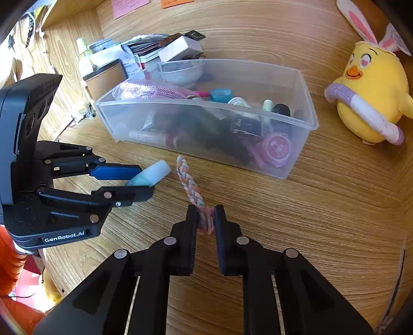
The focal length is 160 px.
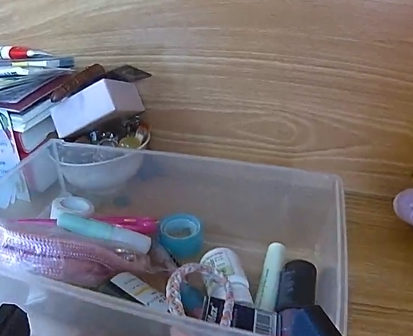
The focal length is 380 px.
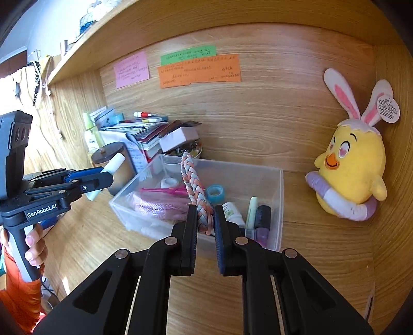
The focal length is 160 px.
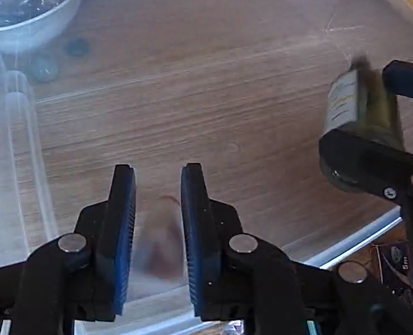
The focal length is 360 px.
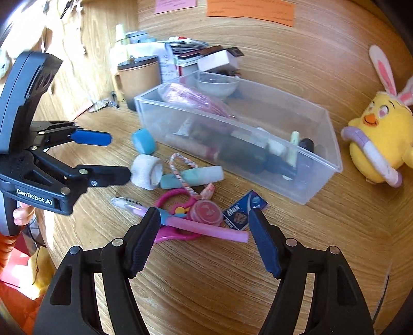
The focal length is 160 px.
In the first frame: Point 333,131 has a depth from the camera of 185mm.
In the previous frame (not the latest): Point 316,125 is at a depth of 226mm.
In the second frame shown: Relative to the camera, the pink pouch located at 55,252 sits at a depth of 199mm.
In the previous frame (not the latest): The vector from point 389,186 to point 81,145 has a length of 157mm.
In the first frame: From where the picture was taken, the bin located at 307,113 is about 107mm away.
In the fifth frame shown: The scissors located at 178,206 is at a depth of 161mm.
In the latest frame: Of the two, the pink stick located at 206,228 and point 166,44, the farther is point 166,44.
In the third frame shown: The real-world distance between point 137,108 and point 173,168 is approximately 243mm.
